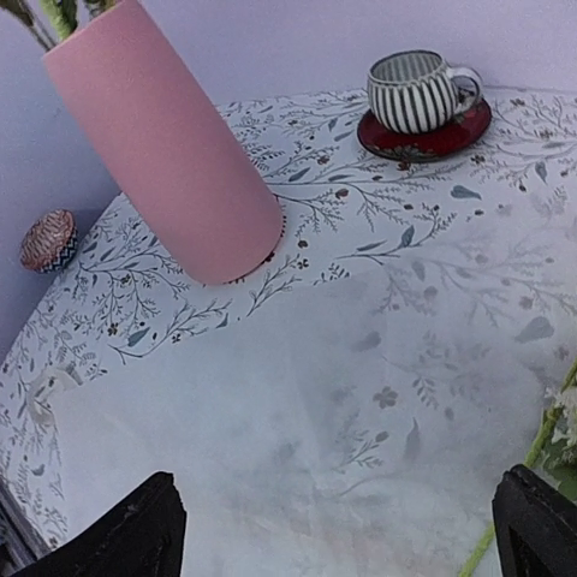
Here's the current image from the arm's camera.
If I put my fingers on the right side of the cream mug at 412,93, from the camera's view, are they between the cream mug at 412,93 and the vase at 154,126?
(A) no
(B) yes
A

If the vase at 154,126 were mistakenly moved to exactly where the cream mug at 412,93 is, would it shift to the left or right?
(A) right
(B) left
A

